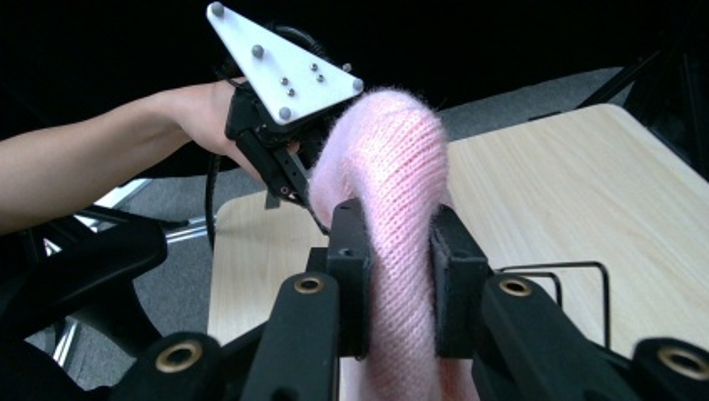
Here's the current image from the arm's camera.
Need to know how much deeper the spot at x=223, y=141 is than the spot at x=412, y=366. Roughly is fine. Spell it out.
Nineteen centimetres.
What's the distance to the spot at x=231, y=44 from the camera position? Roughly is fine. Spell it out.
Nineteen centimetres.
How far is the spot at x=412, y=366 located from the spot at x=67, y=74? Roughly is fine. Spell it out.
One hundred fifteen centimetres.
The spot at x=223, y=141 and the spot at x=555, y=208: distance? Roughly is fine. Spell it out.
Thirty-eight centimetres.
